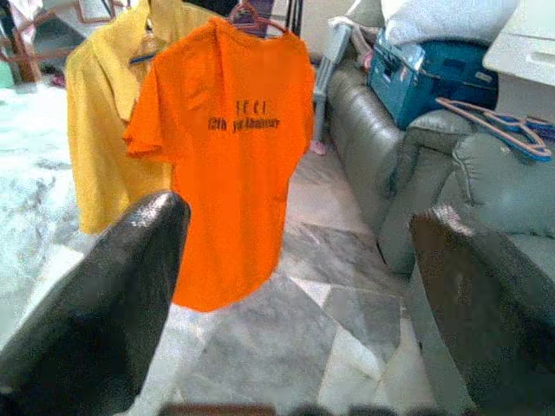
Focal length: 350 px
how far the surface at (134, 53) from the surface at (244, 174)
(Unit: cm)
approx. 30.3 centimetres

Which one's nearer, the surface at (404, 108) or the surface at (375, 55)?
the surface at (404, 108)

is the surface at (390, 329) further away than 200 centimetres from cam
True or false?
false

Depth ordering question: the surface at (134, 53) in front of the surface at (244, 174) relative to the camera? True or false?
true

How far away from the viewer does the surface at (459, 95) sit? (Unit: cm)
approx. 99.9 centimetres

The surface at (274, 289) — depth? (Unit: cm)
approx. 110.5 centimetres

